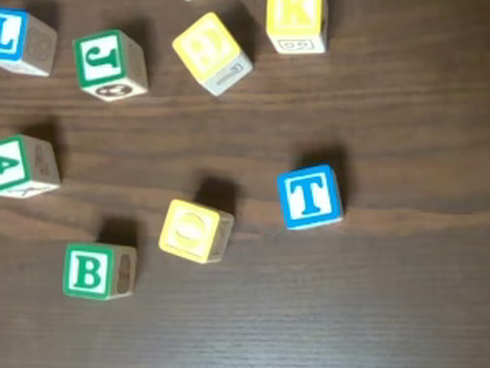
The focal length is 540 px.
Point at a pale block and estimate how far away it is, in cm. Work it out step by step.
Position in the image: (109, 55)
Edges: (78, 73), (144, 57)
Span in the image = √((144 - 78)² + (73 - 57)²) = 68 px
Physical span ≈ 4.0 cm
Depth = focal length · physical span / span in the image = 540 · 4.0 / 68 = 31.8 cm
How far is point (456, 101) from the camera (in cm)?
30.9
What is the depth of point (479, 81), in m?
0.307
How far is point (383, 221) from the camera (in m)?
0.315
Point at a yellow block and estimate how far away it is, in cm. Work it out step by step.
Position in the image: (205, 45)
Edges: (191, 27), (222, 68)
Span in the image = √((222 - 191)² + (68 - 27)²) = 51 px
Physical span ≈ 2.9 cm
Depth = focal length · physical span / span in the image = 540 · 2.9 / 51 = 30.7 cm
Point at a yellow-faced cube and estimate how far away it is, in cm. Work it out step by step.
Position in the image: (198, 226)
Edges: (166, 224), (226, 241)
Span in the image = √((226 - 166)² + (241 - 224)²) = 62 px
Physical span ≈ 3.5 cm
Depth = focal length · physical span / span in the image = 540 · 3.5 / 62 = 30.5 cm
